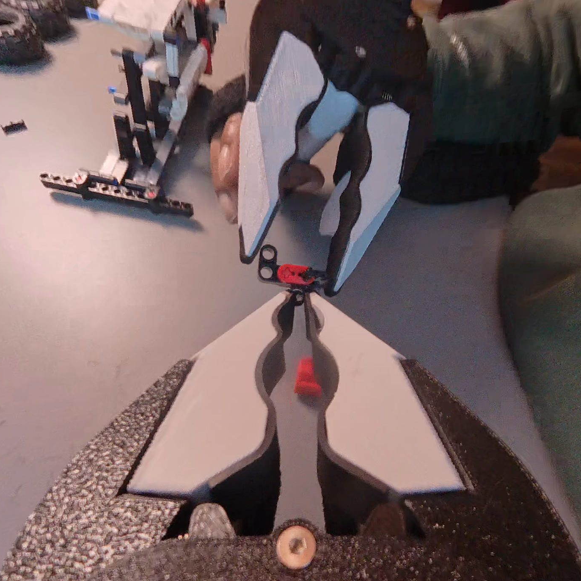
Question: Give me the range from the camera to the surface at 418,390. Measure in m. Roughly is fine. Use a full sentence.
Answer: The photo places the surface at 418,390 at a depth of 0.08 m.

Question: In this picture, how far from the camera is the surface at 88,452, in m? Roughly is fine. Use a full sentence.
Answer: From the viewpoint of this photo, the surface at 88,452 is 0.07 m away.

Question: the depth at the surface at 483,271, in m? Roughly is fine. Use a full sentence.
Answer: The surface at 483,271 has a depth from the camera of 0.27 m.

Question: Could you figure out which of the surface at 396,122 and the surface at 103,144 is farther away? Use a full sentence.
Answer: From the camera's viewpoint, the farther of the surface at 396,122 and the surface at 103,144 is the surface at 103,144.

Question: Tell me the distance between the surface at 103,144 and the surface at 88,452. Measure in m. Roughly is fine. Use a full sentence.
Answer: Taking depth into account, the surface at 103,144 and the surface at 88,452 are 0.29 m apart.

